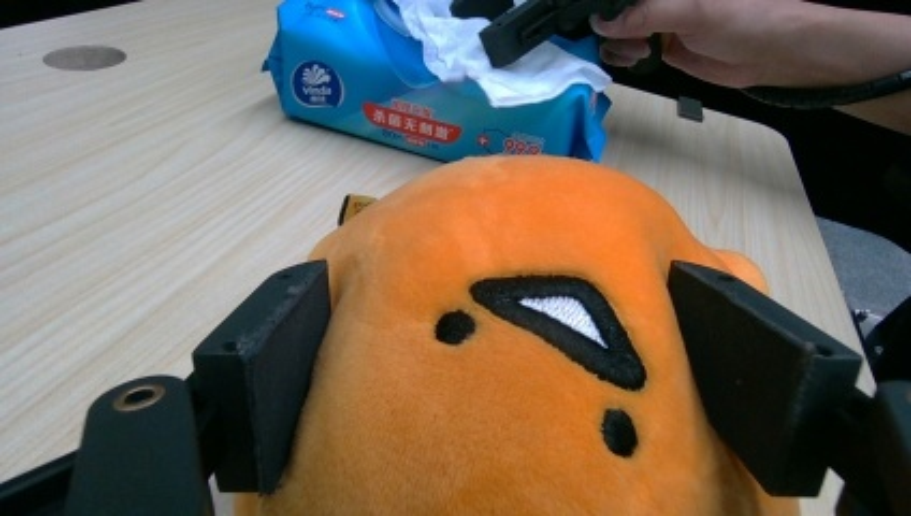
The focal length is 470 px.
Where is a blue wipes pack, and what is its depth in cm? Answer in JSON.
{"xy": [359, 87], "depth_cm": 27.2}
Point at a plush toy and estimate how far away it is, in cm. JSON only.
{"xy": [503, 396], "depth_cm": 6.8}
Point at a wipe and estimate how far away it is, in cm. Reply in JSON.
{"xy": [527, 82], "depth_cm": 25.3}
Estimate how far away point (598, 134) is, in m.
0.28
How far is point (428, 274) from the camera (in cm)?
8.0
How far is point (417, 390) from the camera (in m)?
0.07
